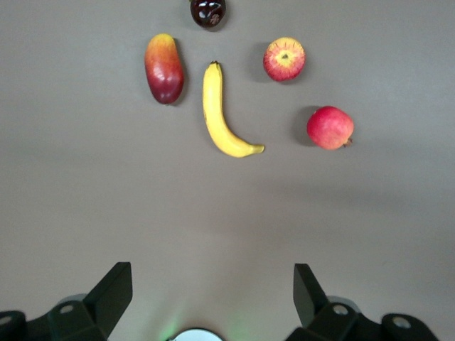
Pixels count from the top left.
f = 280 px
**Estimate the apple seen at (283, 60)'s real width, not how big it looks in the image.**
Approx. 69 millimetres.

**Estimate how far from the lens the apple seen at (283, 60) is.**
Approx. 453 millimetres.

